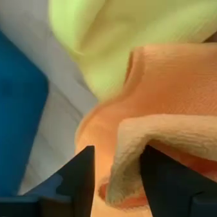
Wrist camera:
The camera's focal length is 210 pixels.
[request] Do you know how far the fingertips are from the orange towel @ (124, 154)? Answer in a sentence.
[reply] The orange towel @ (124, 154) sits 21 millimeters from the gripper's fingertips.
